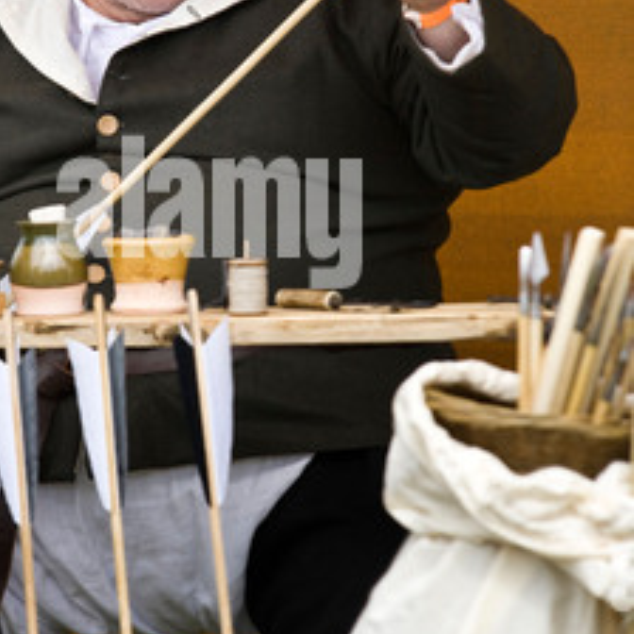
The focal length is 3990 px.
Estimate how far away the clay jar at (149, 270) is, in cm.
493.0
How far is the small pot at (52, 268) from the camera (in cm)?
489.1
